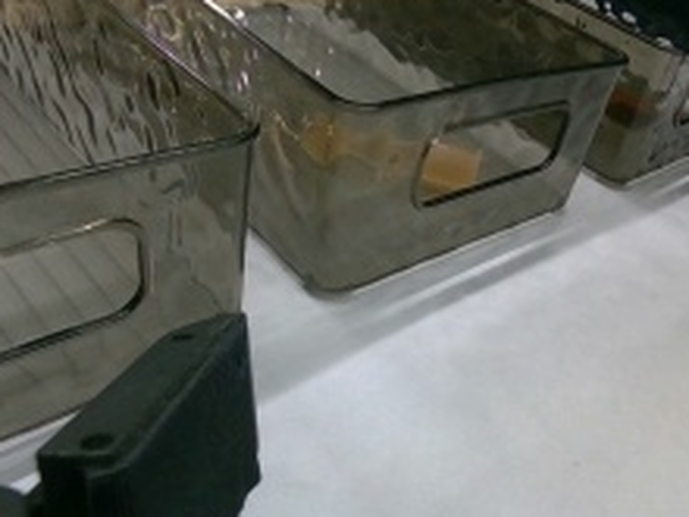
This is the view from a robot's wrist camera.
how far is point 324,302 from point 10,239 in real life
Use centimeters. Somewhere around 11 centimeters.
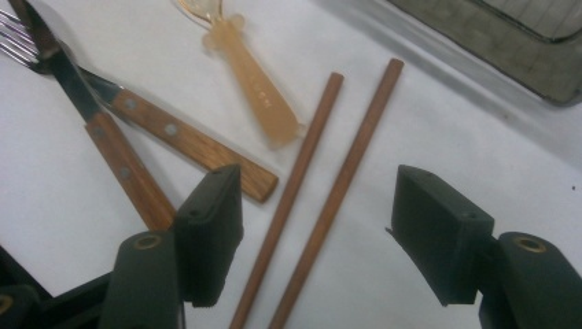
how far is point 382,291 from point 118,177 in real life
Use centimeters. Somewhere around 14 centimeters.
